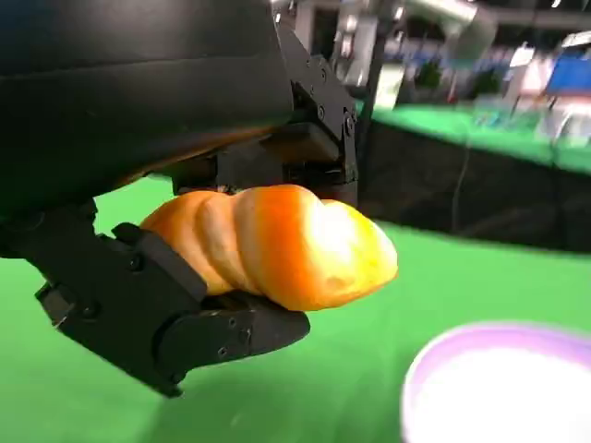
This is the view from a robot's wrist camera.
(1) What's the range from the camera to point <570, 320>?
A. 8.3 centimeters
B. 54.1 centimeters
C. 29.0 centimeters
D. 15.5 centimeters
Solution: C. 29.0 centimeters
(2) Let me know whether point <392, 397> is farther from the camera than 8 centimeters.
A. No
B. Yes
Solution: B. Yes
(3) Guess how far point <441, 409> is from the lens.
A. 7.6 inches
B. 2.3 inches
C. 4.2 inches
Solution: A. 7.6 inches
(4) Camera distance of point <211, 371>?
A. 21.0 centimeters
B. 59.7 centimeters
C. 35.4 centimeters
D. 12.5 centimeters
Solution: A. 21.0 centimeters
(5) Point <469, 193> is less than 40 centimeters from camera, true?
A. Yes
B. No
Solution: B. No
